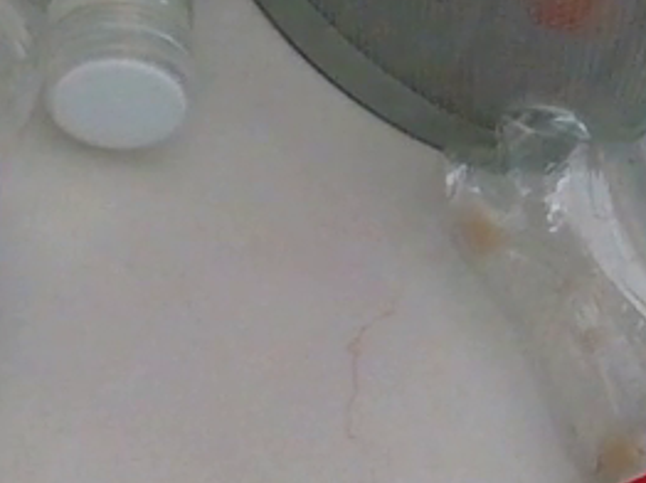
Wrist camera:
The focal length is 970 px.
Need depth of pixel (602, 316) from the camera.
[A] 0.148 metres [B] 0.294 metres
[B]
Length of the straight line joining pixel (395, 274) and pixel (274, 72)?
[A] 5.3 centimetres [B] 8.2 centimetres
[B]
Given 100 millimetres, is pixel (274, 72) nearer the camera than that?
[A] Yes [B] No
[B]
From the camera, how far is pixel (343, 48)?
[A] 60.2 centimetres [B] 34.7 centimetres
[B]
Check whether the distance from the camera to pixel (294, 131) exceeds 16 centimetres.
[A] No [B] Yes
[B]
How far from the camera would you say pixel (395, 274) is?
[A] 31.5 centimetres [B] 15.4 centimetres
[A]
